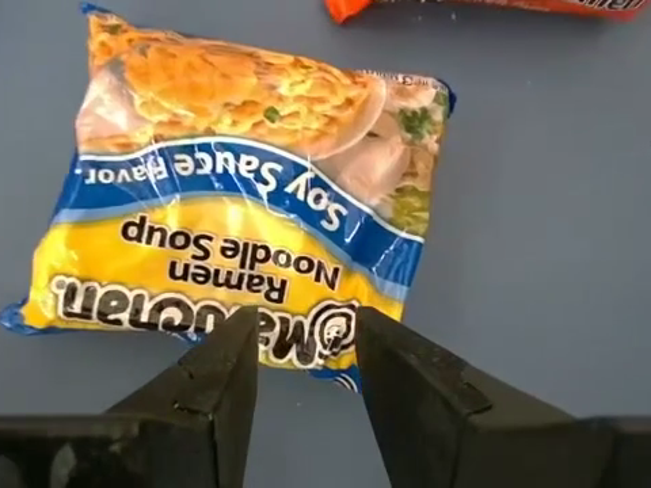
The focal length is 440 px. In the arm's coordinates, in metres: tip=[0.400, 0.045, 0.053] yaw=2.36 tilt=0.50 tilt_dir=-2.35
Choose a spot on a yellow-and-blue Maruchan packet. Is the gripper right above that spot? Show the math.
Yellow-and-blue Maruchan packet: pixel (244, 198)
Where the gripper would land: (301, 323)
Gap right in the image ≈ -0.018 m
Gap up in the image ≈ 0.037 m
Image right, in the arm's axes = (cos(yaw), sin(yaw)) = (cos(2.36), sin(2.36)) = (-0.710, 0.704)
Image up, in the arm's axes = (-sin(yaw), cos(yaw)) = (-0.704, -0.710)
Move = gap right × image right + gap up × image up = -0.018 × (-0.710, 0.704) + 0.037 × (-0.704, -0.710) = (-0.013, -0.039) m
Goal = tip + move = (0.400, 0.045) + (-0.013, -0.039) = (0.387, 0.006) m
Distance to move = √((-0.013)² + (-0.039)²) = 0.041 m
Lined up (within 0.02 m)? 0.041 ≥ 0.02, so no
